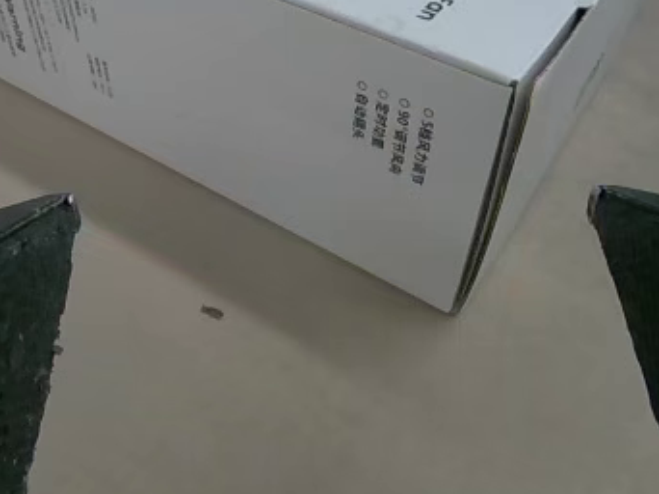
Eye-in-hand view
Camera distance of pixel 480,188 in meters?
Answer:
0.179 m.
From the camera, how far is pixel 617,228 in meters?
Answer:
0.101 m.
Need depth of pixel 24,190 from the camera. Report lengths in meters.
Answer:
0.236 m.
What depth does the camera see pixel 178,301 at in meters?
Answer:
0.213 m.
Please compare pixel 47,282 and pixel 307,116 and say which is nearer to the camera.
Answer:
Pixel 47,282.
